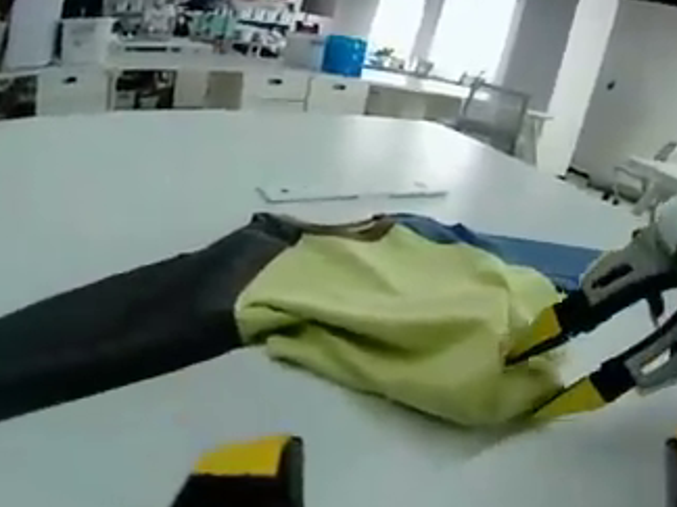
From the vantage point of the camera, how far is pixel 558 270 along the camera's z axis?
1.551 feet

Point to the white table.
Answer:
(44, 207)

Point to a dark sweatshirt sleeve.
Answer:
(55, 357)

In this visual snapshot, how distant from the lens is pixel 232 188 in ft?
1.882

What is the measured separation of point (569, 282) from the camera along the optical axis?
0.445 m

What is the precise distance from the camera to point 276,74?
2359mm

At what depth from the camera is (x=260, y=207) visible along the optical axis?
20.75 inches

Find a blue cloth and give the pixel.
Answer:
(525, 255)

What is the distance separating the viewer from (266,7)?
5.661 m

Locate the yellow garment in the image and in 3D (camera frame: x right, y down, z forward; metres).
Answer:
(400,316), at (0.040, 0.041, 0.288)

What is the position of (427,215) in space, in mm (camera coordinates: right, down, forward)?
(118, -50, 577)

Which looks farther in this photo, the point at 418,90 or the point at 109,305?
the point at 418,90

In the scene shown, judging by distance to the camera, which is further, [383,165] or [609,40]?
[609,40]

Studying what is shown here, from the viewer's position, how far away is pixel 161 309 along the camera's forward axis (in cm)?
31.7

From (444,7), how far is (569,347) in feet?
21.956

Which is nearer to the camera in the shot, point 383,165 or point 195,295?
point 195,295

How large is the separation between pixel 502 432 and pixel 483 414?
0.023 metres

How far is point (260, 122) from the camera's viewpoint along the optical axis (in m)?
0.959

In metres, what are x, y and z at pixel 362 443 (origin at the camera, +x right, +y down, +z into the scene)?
(0.008, 0.108, 0.236)

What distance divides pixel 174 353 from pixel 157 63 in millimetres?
2432

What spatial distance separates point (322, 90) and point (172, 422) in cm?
251.8
